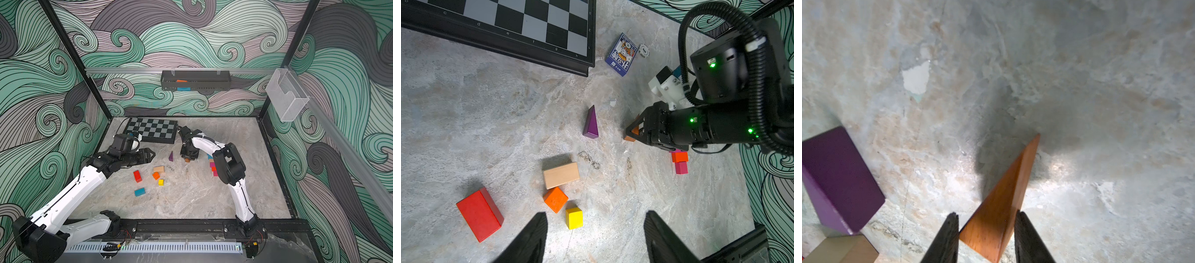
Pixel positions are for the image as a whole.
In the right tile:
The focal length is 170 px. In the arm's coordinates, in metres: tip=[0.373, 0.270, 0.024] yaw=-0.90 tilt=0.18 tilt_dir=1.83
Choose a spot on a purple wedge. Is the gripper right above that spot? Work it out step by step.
Purple wedge: pixel (834, 178)
Where the gripper would land: (985, 232)
Gap right in the picture ≈ -0.094 m
Gap up in the picture ≈ 0.020 m
Picture right, in the arm's axes = (cos(yaw), sin(yaw)) = (cos(-0.90), sin(-0.90)) = (0.622, -0.783)
Picture up, in the arm's axes = (-sin(yaw), cos(yaw)) = (0.783, 0.622)
Move = gap right · picture right + gap up · picture up = -0.094 · (0.622, -0.783) + 0.020 · (0.783, 0.622) = (-0.043, 0.086) m
New position = tip + move = (0.373, 0.270) + (-0.043, 0.086) = (0.330, 0.356) m
Distance to move = √((-0.043)² + 0.086²) = 0.096 m
Lined up (within 0.02 m)? 0.096 ≥ 0.02, so no
